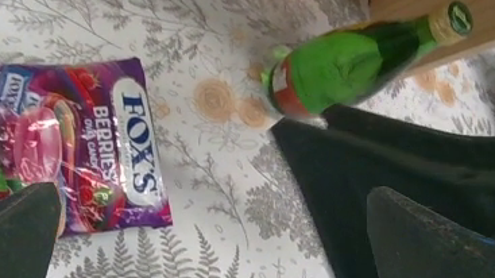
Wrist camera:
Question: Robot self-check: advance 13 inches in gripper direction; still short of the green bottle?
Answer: no

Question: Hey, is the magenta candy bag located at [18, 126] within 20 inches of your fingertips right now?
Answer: yes

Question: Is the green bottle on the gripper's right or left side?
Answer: Right for the green bottle.

